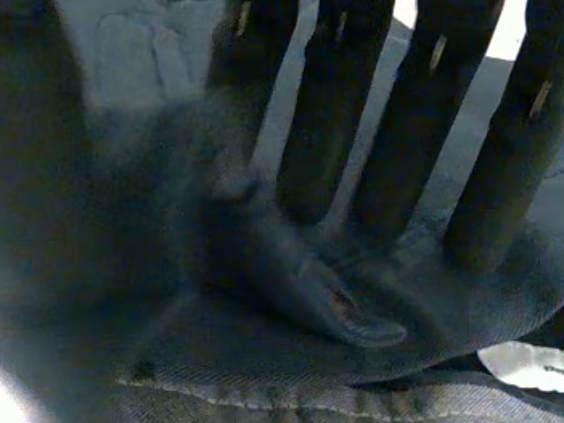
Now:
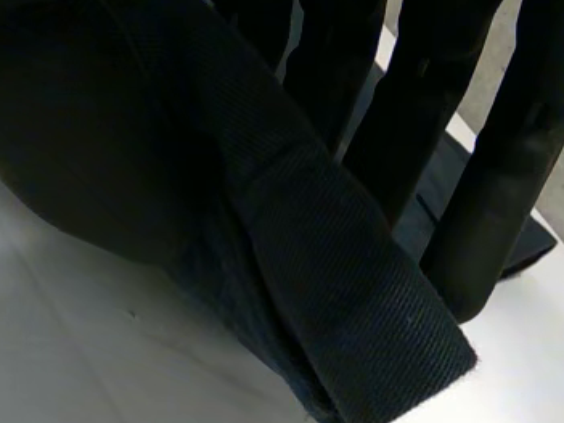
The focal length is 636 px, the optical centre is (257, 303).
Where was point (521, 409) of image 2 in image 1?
out of view
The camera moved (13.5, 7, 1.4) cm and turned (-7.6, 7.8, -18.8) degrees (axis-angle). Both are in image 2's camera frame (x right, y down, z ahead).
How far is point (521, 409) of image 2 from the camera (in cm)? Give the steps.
Same point in image 1: out of view, so can't triangulate
Depth ≈ 30.8 cm
